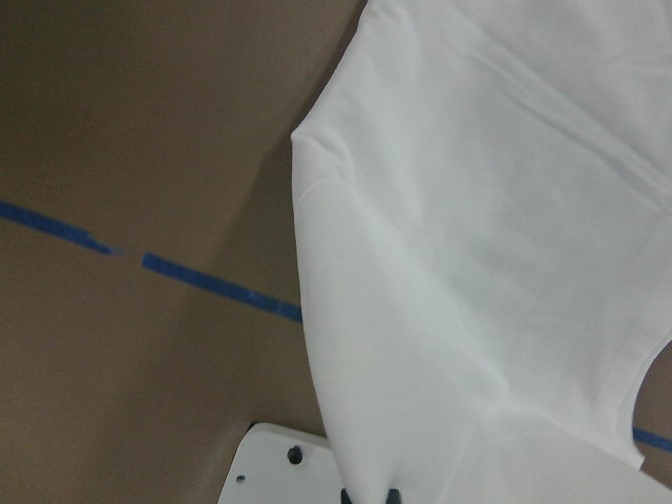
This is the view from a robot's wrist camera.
Estimate depth: the spot at pixel (x=369, y=79). Measure in cm. Just the number.
32.3
I want to know how far the spot at pixel (x=183, y=89) is from the camera. Measure in cm. Just the number.
31.5
Can you measure the spot at pixel (x=183, y=89) to the spot at pixel (x=650, y=261)? Measure in cm. Just the number.
35.9
Please report the distance between the lens and the spot at pixel (x=404, y=83). Measure in cm. Just the number.
32.8
What's the camera depth reading for the spot at pixel (x=560, y=21)? Measure in cm. Just the number.
33.2
distance camera the spot at pixel (x=114, y=425)
Measure in cm. Just the number.
34.3
